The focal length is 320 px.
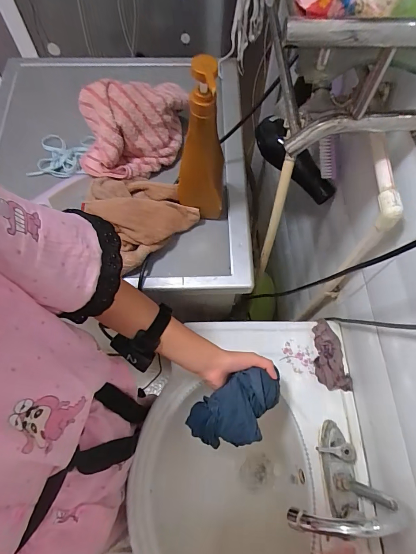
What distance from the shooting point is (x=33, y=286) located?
0.295 meters

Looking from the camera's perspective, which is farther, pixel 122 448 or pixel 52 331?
pixel 122 448

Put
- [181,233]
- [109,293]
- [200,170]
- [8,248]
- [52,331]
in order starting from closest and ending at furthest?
[8,248], [52,331], [109,293], [200,170], [181,233]

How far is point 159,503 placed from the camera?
58.3 cm

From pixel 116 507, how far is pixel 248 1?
3.529 ft

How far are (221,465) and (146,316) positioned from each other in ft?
1.368

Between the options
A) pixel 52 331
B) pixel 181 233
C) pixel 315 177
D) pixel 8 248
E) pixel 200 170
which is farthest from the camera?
pixel 315 177

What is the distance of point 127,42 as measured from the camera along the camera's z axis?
3.483 ft

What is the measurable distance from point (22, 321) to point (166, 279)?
323 millimetres

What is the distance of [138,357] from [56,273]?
0.793 feet

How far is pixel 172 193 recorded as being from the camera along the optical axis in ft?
2.004

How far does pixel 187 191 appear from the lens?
60.4cm

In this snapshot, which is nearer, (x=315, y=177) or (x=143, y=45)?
(x=315, y=177)

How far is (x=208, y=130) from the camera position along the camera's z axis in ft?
1.573

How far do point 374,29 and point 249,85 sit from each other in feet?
3.329

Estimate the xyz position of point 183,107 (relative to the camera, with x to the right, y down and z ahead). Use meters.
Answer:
(-0.052, -0.355, 0.680)

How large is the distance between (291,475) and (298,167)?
649 millimetres

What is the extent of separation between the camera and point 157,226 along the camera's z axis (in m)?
0.590

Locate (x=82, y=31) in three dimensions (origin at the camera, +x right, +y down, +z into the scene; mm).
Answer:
(-392, -769, 1022)

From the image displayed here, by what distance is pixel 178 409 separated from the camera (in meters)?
0.646

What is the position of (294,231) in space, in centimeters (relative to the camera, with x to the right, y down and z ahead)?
(27.9, -14.7, 103.9)

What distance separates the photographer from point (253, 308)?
1.020 meters

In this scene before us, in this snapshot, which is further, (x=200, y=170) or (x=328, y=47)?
(x=200, y=170)
